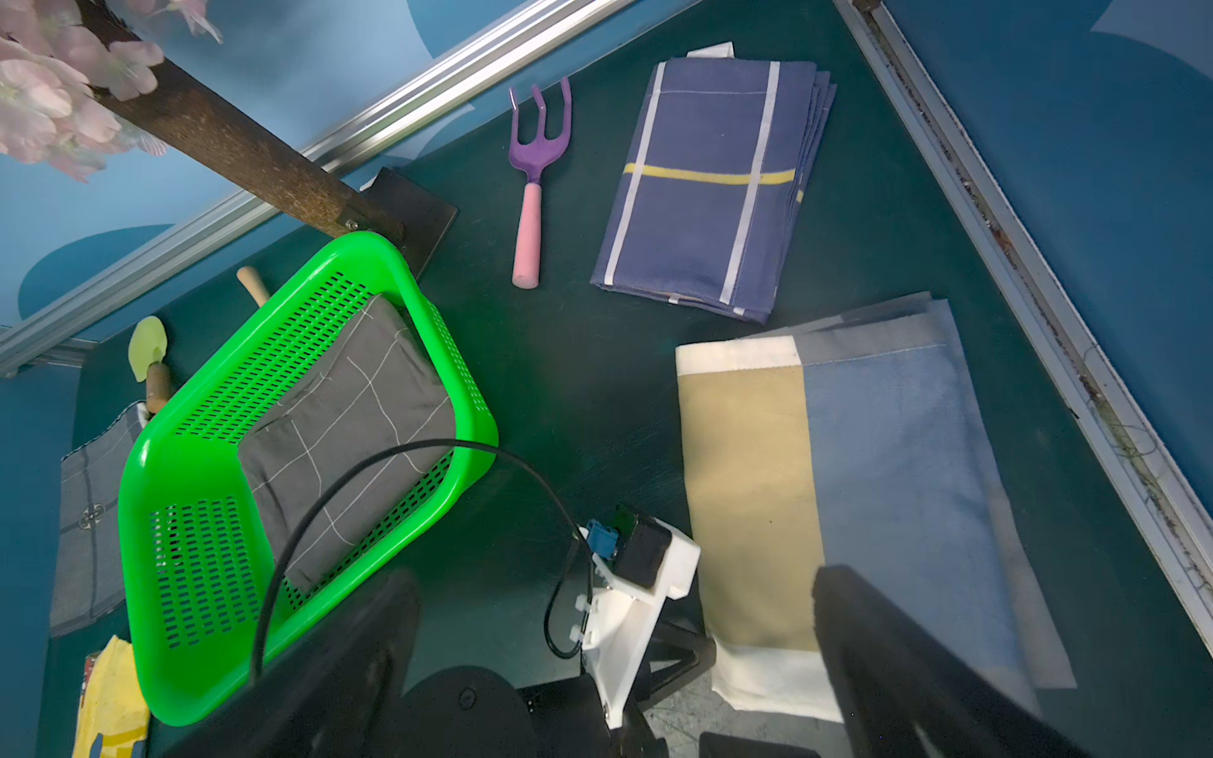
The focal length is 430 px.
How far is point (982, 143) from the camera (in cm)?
31.5
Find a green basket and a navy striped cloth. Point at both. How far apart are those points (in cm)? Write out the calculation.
Green basket: pixel (131, 525), depth ≈ 40.9 cm
Navy striped cloth: pixel (716, 190), depth ≈ 38.0 cm
Difference across the image ≈ 62.6 cm
Depth difference = 40.9 − 38.0 = 2.9 cm
Distance = √(difference across the image² + depth difference²) = √(62.6² + 2.9²) = 62.7 cm
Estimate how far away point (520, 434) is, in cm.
40.4
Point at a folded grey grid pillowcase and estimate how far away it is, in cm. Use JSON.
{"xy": [354, 421], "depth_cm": 44.2}
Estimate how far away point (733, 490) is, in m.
0.33
